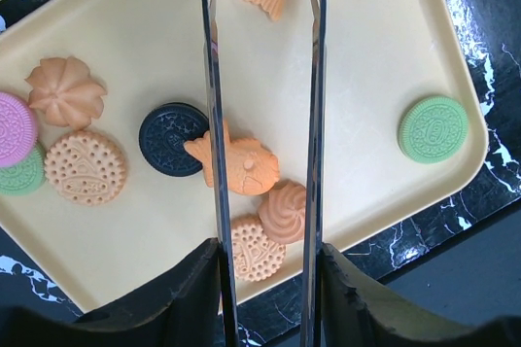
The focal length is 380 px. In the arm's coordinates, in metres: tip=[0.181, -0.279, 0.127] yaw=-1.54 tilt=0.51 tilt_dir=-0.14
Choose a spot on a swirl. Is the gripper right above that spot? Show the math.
Swirl: at (281, 210)
Going straight down, the gripper lands at: (257, 179)
Offset right in the image ≈ 0.015 m
Offset up in the image ≈ -0.021 m
Image right, in the arm's axes = (cos(yaw), sin(yaw)) = (cos(-1.54), sin(-1.54)) = (0.031, -1.000)
Image up, in the arm's axes = (-sin(yaw), cos(yaw)) = (1.000, 0.031)
Move = offset right * image right + offset up * image up = 0.015 * (0.031, -1.000) + (-0.021) * (1.000, 0.031) = (-0.021, -0.016) m
Goal = tip + move = (0.181, -0.279) + (-0.021, -0.016) = (0.160, -0.295) m
Length of the move = sqrt((-0.021)^2 + (-0.016)^2) = 0.026 m
Lined up (within 0.02 m)? 0.026 >= 0.02, so no
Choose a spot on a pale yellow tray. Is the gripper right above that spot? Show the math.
Pale yellow tray: at (130, 18)
Going straight down, the gripper lands at: (257, 179)
Offset right in the image ≈ -0.072 m
Offset up in the image ≈ 0.092 m
Image right, in the arm's axes = (cos(yaw), sin(yaw)) = (cos(-1.54), sin(-1.54)) = (0.031, -1.000)
Image up, in the arm's axes = (-sin(yaw), cos(yaw)) = (1.000, 0.031)
Move = offset right * image right + offset up * image up = -0.072 * (0.031, -1.000) + 0.092 * (1.000, 0.031) = (0.090, 0.075) m
Goal = tip + move = (0.181, -0.279) + (0.090, 0.075) = (0.271, -0.204) m
Length of the move = sqrt(0.090^2 + 0.075^2) = 0.117 m
Lined up (within 0.02 m)? 0.117 >= 0.02, so no
